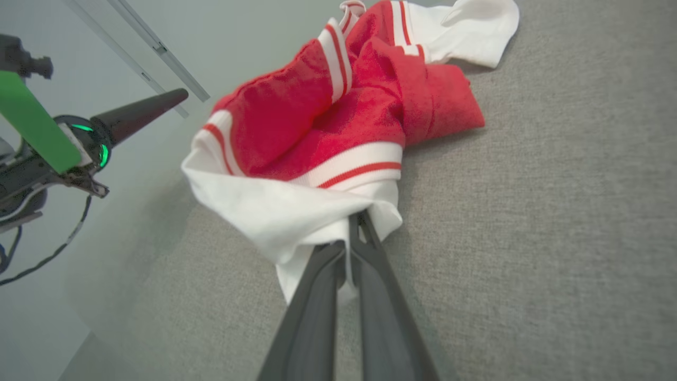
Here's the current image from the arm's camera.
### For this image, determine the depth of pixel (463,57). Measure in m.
That's 0.171 m.

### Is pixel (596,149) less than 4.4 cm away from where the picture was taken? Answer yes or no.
no

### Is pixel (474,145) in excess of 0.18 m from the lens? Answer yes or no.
no

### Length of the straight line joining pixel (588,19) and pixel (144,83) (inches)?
My estimate is 42.3 in.

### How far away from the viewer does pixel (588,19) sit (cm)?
15.4 cm or so.

